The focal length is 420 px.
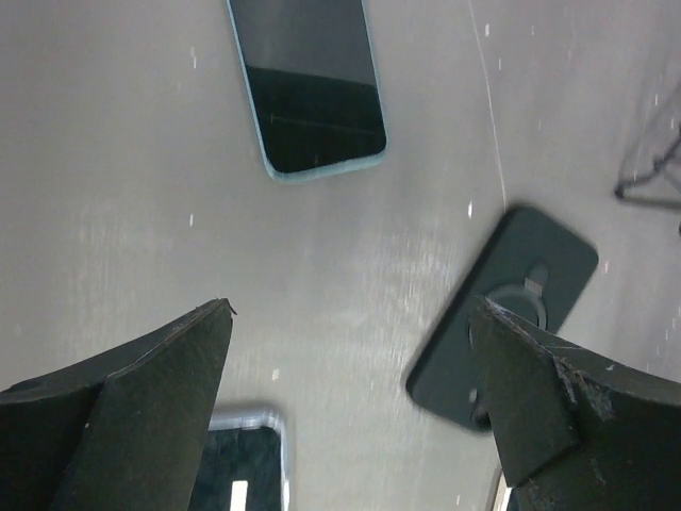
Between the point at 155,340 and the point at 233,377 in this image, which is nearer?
the point at 155,340

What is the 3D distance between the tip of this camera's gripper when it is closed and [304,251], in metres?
0.106

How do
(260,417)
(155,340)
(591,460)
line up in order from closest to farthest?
(591,460), (155,340), (260,417)

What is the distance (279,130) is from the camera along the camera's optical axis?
0.229 meters

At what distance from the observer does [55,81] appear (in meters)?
0.211

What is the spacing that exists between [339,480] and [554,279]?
0.648ft

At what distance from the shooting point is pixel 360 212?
25.1 centimetres

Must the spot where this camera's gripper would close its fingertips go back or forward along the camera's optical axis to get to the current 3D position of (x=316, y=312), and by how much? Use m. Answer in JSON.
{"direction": "forward", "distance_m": 0.108}

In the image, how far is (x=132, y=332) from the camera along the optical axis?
0.784 ft

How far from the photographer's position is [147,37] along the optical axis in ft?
0.705

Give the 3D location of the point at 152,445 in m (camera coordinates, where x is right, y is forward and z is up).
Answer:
(-0.043, 0.093, -0.043)

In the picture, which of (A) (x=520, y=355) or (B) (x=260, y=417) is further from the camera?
(B) (x=260, y=417)

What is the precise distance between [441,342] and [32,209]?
0.245m

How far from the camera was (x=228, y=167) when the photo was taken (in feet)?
0.765

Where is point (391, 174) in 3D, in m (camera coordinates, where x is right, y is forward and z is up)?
(0.027, 0.251, 0.050)

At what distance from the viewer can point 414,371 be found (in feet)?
0.895

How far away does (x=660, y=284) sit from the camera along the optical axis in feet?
0.987

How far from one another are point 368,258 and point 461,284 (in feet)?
0.214

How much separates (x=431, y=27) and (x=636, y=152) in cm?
16.5

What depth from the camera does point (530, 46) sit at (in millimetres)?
253

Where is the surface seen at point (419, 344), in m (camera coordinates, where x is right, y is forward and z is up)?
(0.049, 0.274, -0.058)

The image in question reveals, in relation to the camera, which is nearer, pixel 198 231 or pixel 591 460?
pixel 591 460

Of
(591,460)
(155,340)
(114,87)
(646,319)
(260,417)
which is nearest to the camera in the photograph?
(591,460)

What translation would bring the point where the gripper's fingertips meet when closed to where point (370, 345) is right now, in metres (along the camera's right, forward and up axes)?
(0.015, 0.118, -0.038)

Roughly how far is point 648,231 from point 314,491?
29.5 cm

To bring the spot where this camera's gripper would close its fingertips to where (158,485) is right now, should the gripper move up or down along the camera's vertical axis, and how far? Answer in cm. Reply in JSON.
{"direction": "down", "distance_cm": 3.4}

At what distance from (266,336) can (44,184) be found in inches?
5.75
